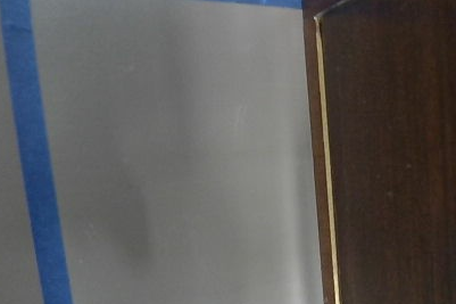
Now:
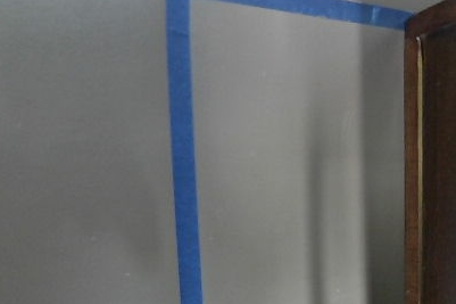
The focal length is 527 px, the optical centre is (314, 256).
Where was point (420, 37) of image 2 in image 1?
[317, 16]
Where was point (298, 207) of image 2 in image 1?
[187, 217]
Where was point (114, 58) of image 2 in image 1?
out of view
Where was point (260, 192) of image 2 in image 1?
[139, 204]
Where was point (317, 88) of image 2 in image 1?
[200, 81]
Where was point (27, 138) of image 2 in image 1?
out of view
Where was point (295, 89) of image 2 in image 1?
[172, 84]
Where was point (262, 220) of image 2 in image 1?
[143, 235]
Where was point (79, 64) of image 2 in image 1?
out of view
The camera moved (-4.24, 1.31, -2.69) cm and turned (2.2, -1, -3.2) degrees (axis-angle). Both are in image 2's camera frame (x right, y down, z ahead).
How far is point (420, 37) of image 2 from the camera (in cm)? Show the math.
Match in image 1: (317, 16)
Lens distortion: small
With the camera's turn undone = (317, 16) rotated by (-2.2, 1, 3.2) degrees = (339, 41)
Shift in x = 339 - 420 = -81 px
Pixels from centre = 339 - 314 = 25 px
Depth = (focal length * move right - pixels from centre * move ahead) / shift = (527 * (-4.24) - 25 * (-2.69)) / (-81) = (-2234.48 - (-67.25)) / (-81) = -2167.23 / (-81) = 26.8 cm
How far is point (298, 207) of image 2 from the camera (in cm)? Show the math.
Match in image 1: (187, 217)
Lens distortion: small
With the camera's turn undone = (187, 217) rotated by (-2.2, 1, 3.2) degrees = (199, 231)
Shift in x = 199 - 298 = -99 px
Pixels from centre = 199 - 314 = -115 px
Depth = (focal length * move right - pixels from centre * move ahead) / shift = (527 * (-4.24) - (-115) * (-2.69)) / (-99) = (-2234.48 - 309.35) / (-99) = -2543.83 / (-99) = 25.7 cm
